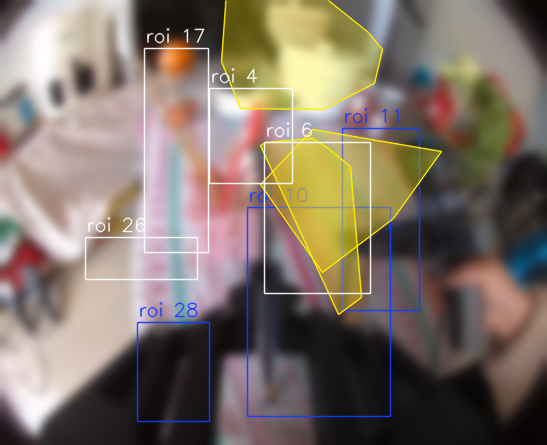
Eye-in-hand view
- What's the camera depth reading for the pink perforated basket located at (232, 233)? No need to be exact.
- Estimated at 22 cm.
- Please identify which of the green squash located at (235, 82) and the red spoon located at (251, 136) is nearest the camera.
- Pretty sure it's the red spoon.
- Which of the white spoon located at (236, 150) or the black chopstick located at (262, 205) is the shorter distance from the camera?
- The black chopstick sits closer.
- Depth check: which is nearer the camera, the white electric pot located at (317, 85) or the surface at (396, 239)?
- Closer: the surface at (396, 239)
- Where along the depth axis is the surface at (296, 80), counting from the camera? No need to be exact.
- Somewhere near 41 cm.
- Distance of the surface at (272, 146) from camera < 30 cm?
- Nope.
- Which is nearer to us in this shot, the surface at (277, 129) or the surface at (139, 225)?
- The surface at (139, 225) is nearer.
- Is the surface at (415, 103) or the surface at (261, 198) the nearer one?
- The surface at (261, 198) is closer to the camera.
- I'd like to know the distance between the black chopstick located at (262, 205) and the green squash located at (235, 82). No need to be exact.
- I get 37 cm.
